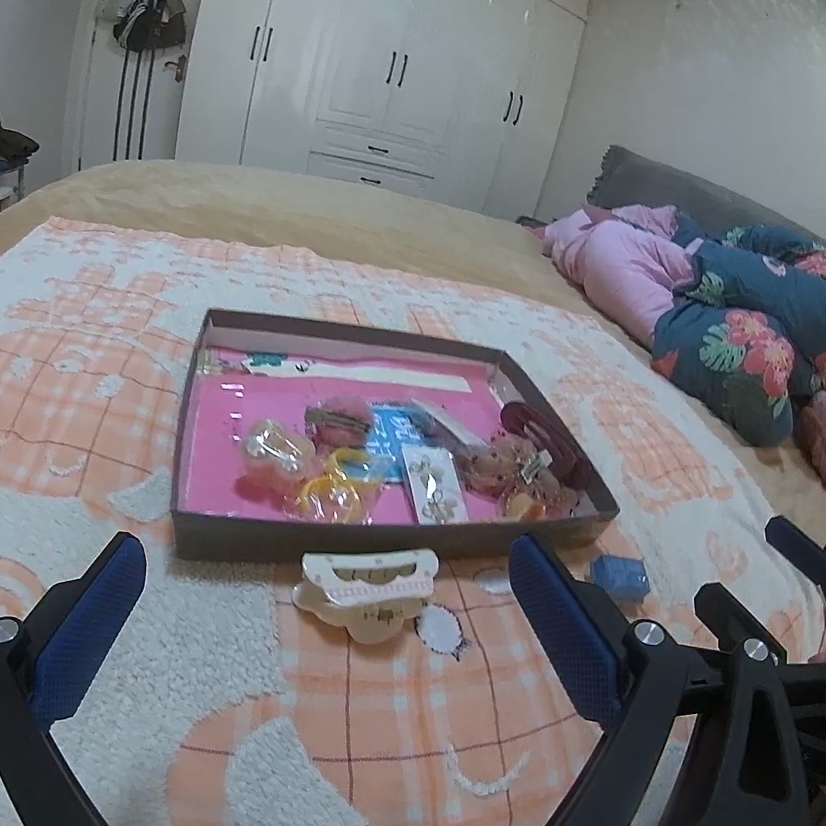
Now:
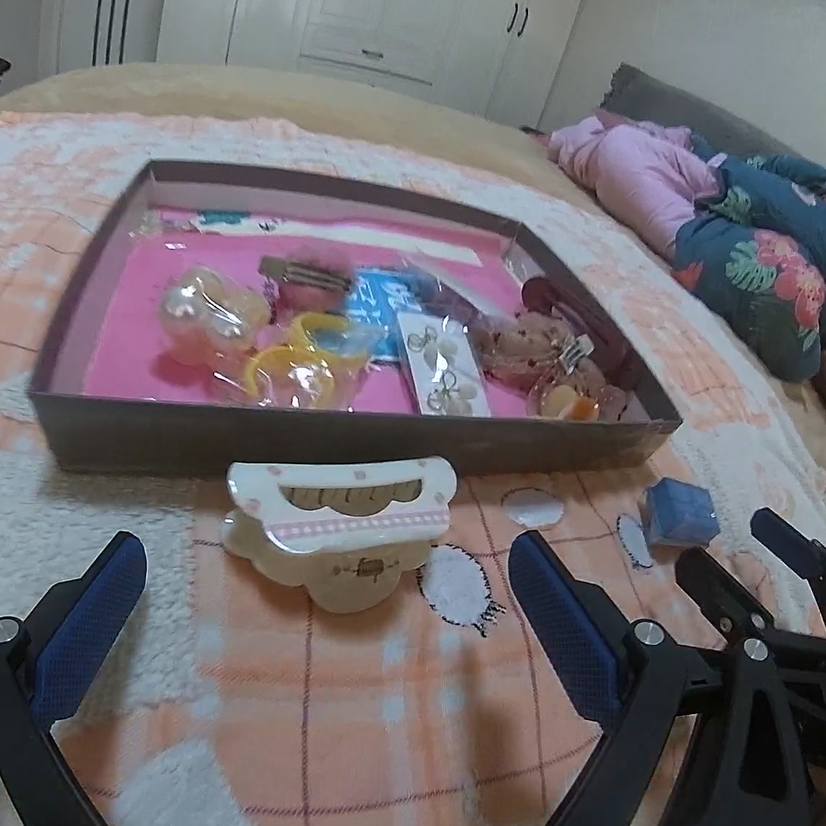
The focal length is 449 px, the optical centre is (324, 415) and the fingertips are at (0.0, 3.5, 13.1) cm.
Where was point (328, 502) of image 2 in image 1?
[359, 577]
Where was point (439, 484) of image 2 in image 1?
[427, 565]
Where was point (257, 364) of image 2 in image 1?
[309, 489]
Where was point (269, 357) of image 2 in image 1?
[316, 485]
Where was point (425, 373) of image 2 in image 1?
[421, 491]
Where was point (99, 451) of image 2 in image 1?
[212, 546]
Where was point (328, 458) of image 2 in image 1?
[357, 550]
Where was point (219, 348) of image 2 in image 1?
[284, 479]
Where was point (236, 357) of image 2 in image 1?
[295, 485]
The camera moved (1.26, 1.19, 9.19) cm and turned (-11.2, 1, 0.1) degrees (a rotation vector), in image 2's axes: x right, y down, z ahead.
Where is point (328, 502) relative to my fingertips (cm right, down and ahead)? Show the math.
Match in image 1: (359, 577)
Lens distortion: too large to triangulate
Estimated depth ≈ 12.7 cm
Right of the camera = (x − centre x) × depth / focal length = (328 − 324) × 12.7 / 449 = 0.1 cm
Down from the camera = (y − centre y) × depth / focal length = (502 − 415) × 12.7 / 449 = 2.5 cm
From the fingertips = (right, down, depth) − fingertips = (0.1, 2.5, 12.7) − (0.0, 3.5, 13.1) = (0.1, -1.0, -0.4) cm
Would closing now pinch that exact spot? maybe
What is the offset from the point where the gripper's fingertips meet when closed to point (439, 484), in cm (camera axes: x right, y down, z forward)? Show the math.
Match in image 1: (427, 565)
Lens distortion: too large to triangulate
Estimated depth ≈ 14.2 cm
Right of the camera ≈ 3.8 cm
Down from the camera ≈ 2.2 cm
From the fingertips = (right, down, depth) − fingertips = (3.8, 2.2, 14.2) − (0.0, 3.5, 13.1) = (3.8, -1.3, 1.1) cm
Would closing now pinch that exact spot? maybe
